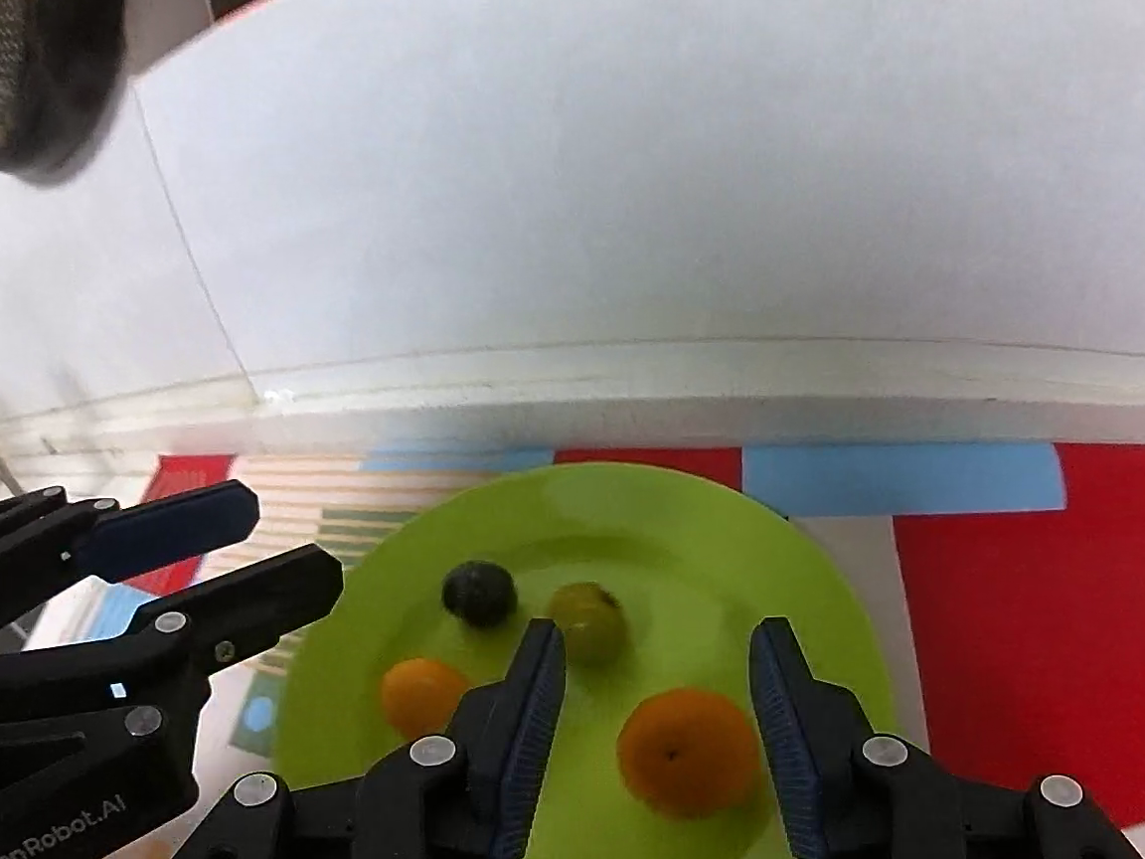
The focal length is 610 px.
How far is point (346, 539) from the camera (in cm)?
27.2
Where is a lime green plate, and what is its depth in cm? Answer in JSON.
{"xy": [747, 512], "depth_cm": 24.2}
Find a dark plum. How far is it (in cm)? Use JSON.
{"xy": [478, 594], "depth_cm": 21.6}
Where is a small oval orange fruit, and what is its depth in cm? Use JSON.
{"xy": [418, 693], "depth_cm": 18.1}
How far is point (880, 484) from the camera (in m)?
0.259
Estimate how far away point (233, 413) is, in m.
0.298
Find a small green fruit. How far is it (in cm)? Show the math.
Pixel: (591, 620)
Edge pixels: (571, 584), (612, 664)
Apparent size = √((612 − 571)² + (664 − 584)²) = 90 px
True size ≈ 3.3 cm
Distance = focal length × true size ÷ apparent size = 610 × 3.3 ÷ 90 = 22.4 cm
